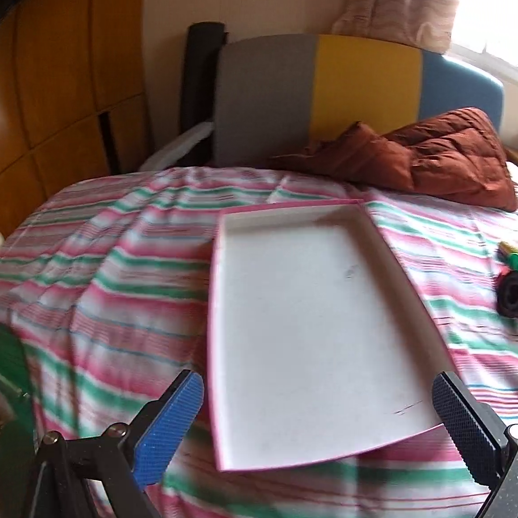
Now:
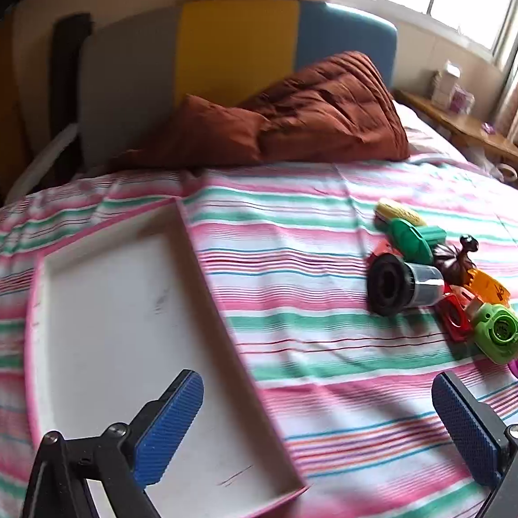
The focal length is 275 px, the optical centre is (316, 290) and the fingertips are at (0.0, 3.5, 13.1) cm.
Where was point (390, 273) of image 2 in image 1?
[516, 286]
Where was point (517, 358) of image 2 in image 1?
out of view
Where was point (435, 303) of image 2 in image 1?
out of view
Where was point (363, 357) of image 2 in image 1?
[496, 341]
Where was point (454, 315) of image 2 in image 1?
out of view
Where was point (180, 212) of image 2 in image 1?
[366, 212]
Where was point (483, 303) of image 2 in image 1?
out of view
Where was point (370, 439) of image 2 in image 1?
[499, 397]
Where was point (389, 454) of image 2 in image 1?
[509, 413]
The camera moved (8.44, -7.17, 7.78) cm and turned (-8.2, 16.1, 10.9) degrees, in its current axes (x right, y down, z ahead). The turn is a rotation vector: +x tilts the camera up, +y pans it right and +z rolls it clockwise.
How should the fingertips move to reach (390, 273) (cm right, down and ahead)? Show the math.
Same point in image 1: (516, 286)
Lens distortion: too large to triangulate
Depth ≈ 24.6 cm
Right of the camera = (x - centre x) × depth / focal length = (390 - 316) × 24.6 / 275 = 6.6 cm
Down from the camera = (y - centre y) × depth / focal length = (273 - 290) × 24.6 / 275 = -1.5 cm
From the fingertips = (right, down, depth) - fingertips = (6.6, -1.5, 24.6) - (0.0, 3.5, 13.1) = (6.6, -5.0, 11.5) cm
If I closed now, would that point be between the fingertips? no
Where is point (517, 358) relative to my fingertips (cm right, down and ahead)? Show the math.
Same point in image 1: out of view, so can't triangulate
Depth ≈ 22.4 cm
Right of the camera ≈ 21.0 cm
Down from the camera ≈ 7.0 cm
From the fingertips = (right, down, depth) - fingertips = (21.0, 7.0, 22.4) - (0.0, 3.5, 13.1) = (21.0, 3.5, 9.3) cm
If I closed now, would that point be between the fingertips? no
